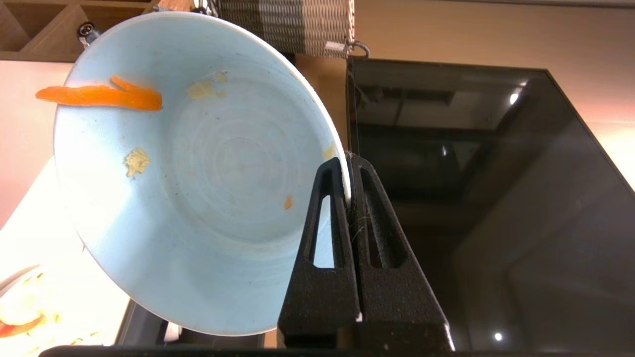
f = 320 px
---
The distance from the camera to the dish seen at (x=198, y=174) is 178 millimeters.
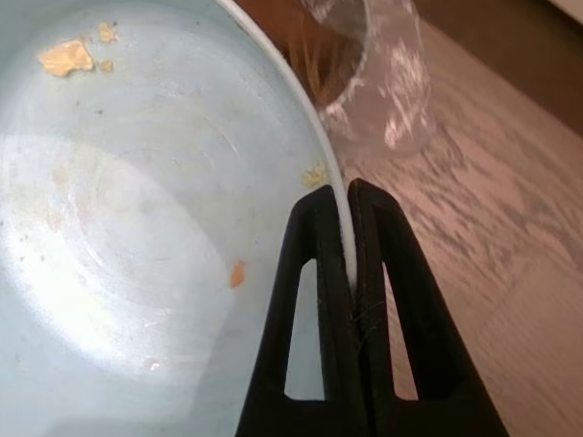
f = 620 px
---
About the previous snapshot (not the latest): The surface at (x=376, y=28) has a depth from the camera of 1304 millimeters.
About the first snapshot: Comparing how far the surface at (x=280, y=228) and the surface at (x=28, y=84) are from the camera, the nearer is the surface at (x=280, y=228).
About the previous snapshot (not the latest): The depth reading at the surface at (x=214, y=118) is 167 millimeters.
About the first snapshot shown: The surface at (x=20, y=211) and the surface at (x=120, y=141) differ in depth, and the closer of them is the surface at (x=120, y=141).
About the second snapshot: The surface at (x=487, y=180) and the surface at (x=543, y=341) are 201 millimeters apart.
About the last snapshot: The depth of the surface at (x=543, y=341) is 718 millimeters.
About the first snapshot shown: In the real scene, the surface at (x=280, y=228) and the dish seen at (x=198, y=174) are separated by 55 millimeters, point to point.
